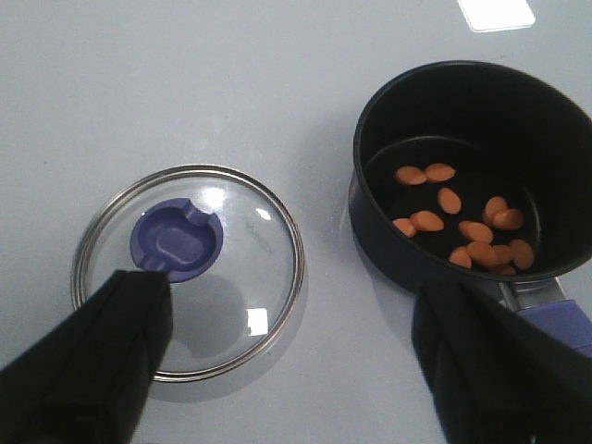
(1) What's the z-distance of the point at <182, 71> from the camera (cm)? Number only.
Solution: 45
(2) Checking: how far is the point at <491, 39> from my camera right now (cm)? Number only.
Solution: 47
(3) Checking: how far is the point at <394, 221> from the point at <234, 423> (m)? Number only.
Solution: 0.19
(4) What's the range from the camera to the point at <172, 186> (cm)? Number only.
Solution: 38
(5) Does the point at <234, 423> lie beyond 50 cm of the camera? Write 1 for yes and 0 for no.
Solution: 0
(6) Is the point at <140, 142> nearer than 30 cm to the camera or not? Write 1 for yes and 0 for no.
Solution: 0
